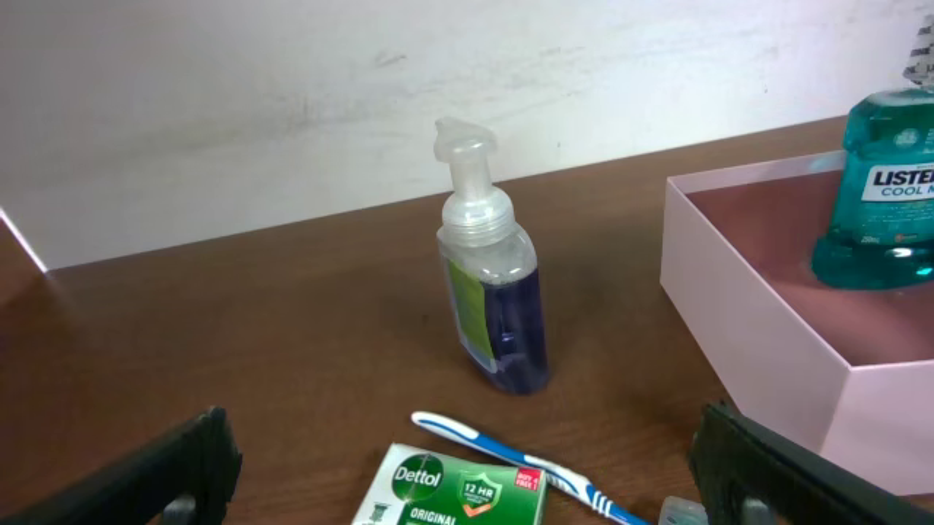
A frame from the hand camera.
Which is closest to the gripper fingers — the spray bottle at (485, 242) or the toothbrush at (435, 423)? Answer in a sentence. That would be the spray bottle.
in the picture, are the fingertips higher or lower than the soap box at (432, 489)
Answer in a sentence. In the picture, the fingertips appear higher than the soap box at (432, 489).
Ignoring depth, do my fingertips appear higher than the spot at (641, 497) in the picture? Yes.
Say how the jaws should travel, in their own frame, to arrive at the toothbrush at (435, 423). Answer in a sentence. The fingertips will meet the toothbrush at (435, 423) after a gripper-frame move of 0.020 meters to the left, 0.148 meters down and 0.151 meters forward.
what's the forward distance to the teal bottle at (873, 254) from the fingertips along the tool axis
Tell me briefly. 0.222 meters ahead.
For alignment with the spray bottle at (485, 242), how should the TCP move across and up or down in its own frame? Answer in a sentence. It's 0.009 meters to the right and 0.030 meters down in the gripper's frame.
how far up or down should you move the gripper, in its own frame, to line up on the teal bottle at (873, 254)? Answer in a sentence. For the arm to point straight at the teal bottle at (873, 254), its up/down shift in the end effector's frame is 0.064 meters down.
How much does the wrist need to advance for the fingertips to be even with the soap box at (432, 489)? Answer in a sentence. The soap box at (432, 489) is 0.091 meters ahead.
